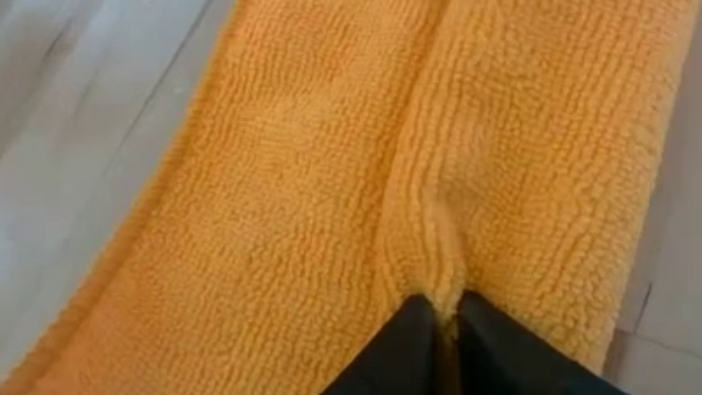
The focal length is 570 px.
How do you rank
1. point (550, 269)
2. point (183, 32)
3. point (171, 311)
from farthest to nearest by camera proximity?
1. point (183, 32)
2. point (171, 311)
3. point (550, 269)

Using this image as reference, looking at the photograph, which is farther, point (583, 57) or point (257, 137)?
point (257, 137)

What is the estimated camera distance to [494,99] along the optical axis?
0.387ft

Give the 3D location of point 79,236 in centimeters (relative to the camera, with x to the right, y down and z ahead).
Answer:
(-7.4, 1.1, 15.9)

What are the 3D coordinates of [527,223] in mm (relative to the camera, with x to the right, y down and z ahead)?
(34, 5, 107)

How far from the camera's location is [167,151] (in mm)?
150

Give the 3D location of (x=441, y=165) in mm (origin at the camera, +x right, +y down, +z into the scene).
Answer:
(18, -6, 115)

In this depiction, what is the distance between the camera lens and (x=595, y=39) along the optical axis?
4.56 inches

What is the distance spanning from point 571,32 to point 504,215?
42 mm

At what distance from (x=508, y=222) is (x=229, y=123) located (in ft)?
0.253

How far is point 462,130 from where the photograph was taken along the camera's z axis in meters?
0.117

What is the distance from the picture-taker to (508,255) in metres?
0.107

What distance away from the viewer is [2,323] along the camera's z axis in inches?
6.16

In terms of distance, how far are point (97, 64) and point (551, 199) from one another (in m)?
0.148

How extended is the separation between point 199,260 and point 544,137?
82 mm

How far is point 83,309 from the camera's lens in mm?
140

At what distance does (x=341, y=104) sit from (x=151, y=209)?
0.055 metres

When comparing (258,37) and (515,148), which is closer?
(515,148)

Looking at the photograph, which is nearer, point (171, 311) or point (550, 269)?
point (550, 269)

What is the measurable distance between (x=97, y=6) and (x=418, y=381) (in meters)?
0.180

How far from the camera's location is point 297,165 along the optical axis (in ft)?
0.445

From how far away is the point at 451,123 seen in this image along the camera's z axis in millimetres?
117

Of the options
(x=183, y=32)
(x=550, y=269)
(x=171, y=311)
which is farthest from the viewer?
(x=183, y=32)
